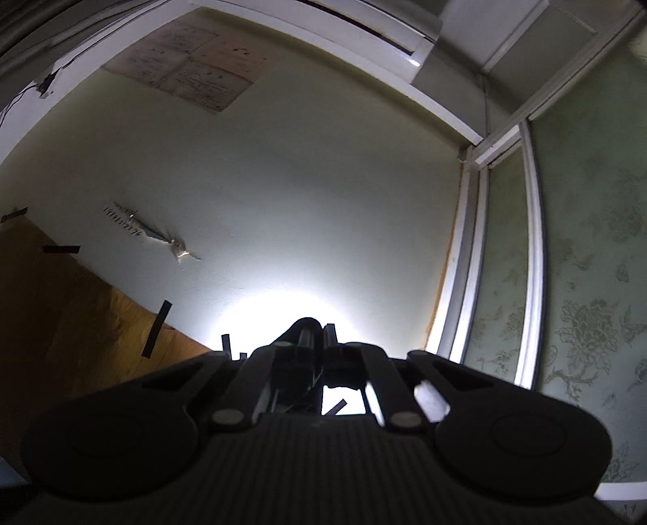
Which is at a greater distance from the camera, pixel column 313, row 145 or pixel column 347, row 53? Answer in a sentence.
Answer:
Seen from the camera, of pixel column 313, row 145 and pixel column 347, row 53 the further one is pixel column 347, row 53.
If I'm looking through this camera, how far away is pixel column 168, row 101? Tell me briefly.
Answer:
The depth of pixel column 168, row 101 is 64.2 centimetres.
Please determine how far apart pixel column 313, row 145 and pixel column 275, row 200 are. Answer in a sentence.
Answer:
Measured point to point, pixel column 313, row 145 and pixel column 275, row 200 are 20.6 centimetres apart.
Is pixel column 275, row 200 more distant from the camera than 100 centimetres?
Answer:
No.
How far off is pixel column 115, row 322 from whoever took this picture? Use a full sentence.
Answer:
The distance from the camera to pixel column 115, row 322 comes out to 43.3 centimetres.
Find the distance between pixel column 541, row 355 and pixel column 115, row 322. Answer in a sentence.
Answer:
The straight-line distance between pixel column 541, row 355 and pixel column 115, row 322 is 71.2 centimetres.
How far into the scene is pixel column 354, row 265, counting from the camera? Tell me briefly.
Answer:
The depth of pixel column 354, row 265 is 65.2 centimetres.
